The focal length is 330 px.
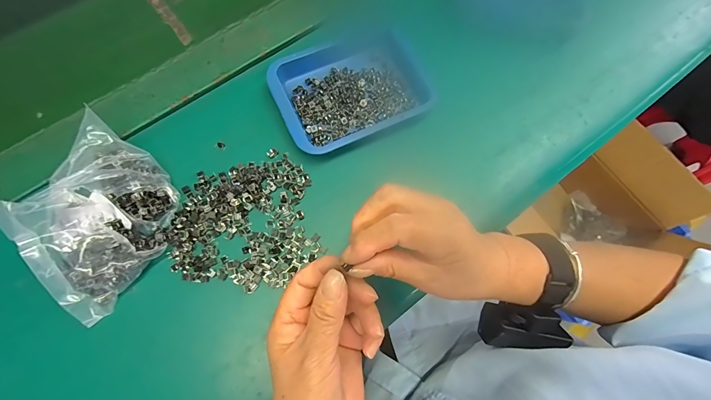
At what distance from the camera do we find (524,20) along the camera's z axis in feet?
1.391

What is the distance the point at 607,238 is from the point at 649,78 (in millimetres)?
803

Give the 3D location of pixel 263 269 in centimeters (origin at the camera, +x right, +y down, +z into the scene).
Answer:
(-8.4, 6.3, 30.3)

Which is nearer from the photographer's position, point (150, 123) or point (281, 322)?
point (281, 322)

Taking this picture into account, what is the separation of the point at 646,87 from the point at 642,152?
2.247 ft

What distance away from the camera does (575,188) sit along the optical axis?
107.7 centimetres

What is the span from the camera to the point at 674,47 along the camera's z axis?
1.306 ft

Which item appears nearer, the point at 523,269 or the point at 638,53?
the point at 523,269

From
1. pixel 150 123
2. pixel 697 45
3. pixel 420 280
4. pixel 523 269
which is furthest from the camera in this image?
pixel 697 45

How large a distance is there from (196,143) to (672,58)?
0.547m

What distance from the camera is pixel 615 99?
36.9cm

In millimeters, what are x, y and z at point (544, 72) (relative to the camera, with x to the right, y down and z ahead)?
(223, -151, 395)

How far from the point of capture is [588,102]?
37.1 cm

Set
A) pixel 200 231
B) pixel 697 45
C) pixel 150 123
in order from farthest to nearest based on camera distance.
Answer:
pixel 697 45 > pixel 150 123 > pixel 200 231

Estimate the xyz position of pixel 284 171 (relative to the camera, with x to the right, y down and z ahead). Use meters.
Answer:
(-0.071, -0.028, 0.333)

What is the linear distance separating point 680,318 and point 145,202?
0.438 m

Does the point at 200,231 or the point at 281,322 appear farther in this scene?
the point at 200,231

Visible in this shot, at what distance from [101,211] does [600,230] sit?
1.204m

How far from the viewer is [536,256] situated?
0.262 m

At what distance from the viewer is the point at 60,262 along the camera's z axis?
0.267m

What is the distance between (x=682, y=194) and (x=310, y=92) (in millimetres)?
1050

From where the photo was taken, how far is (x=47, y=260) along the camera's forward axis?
26.3cm

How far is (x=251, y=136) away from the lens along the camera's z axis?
0.348 metres
